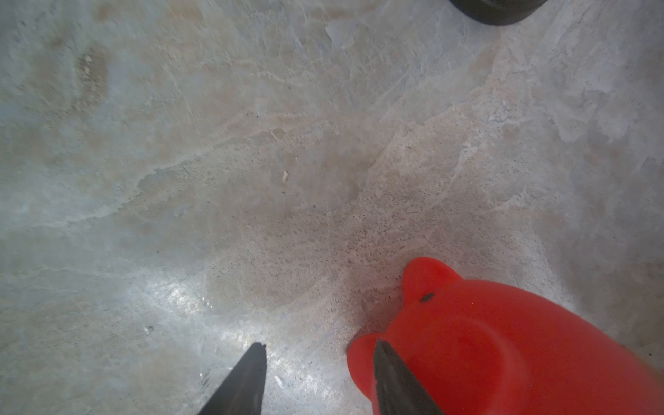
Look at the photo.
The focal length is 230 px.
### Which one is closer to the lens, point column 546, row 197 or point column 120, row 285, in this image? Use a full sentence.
Of point column 120, row 285 and point column 546, row 197, the one nearer the lens is point column 120, row 285.

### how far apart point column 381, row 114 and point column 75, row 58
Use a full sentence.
The vector from point column 381, row 114 to point column 75, row 58 has a length of 0.144m.

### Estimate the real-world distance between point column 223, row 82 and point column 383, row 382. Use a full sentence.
The direct distance between point column 223, row 82 and point column 383, row 382 works out to 0.138m.

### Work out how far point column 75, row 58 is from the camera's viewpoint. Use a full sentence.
Measured from the camera, point column 75, row 58 is 0.100m away.

